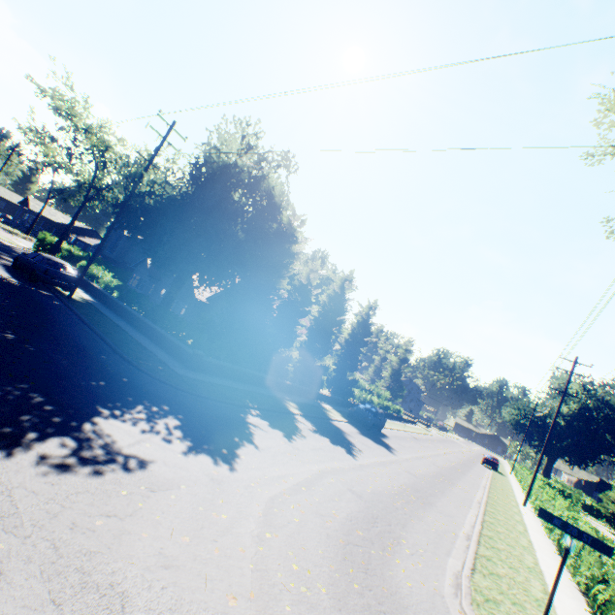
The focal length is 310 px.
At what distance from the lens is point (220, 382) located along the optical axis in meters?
14.9

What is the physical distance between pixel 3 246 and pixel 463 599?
35.8 m

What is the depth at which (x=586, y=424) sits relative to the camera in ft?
189

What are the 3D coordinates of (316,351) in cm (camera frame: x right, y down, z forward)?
(74, 351, 2459)

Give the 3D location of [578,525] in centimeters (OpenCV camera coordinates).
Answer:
(1108, 890, 1267)

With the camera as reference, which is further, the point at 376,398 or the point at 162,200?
the point at 376,398

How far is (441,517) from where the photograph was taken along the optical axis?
11.3 meters

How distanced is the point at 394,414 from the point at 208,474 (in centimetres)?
4051

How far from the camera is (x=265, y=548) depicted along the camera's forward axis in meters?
5.14

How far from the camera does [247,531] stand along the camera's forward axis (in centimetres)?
537

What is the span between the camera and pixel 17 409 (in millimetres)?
5610

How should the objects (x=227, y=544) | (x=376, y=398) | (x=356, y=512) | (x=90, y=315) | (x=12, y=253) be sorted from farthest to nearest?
(x=376, y=398)
(x=12, y=253)
(x=90, y=315)
(x=356, y=512)
(x=227, y=544)

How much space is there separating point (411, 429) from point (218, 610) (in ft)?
140

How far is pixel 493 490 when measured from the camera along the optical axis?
23.0 metres

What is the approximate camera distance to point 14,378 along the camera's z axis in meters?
6.56

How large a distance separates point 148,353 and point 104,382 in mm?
5360

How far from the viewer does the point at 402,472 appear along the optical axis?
49.5 ft

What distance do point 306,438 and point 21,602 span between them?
10659 mm

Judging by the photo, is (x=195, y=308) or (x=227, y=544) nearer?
(x=227, y=544)

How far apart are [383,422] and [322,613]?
73.4 ft

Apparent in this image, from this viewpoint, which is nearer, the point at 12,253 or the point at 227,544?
the point at 227,544

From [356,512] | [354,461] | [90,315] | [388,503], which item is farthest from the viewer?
[90,315]

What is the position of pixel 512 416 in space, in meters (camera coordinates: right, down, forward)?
(45.01, 23.96, 68.04)
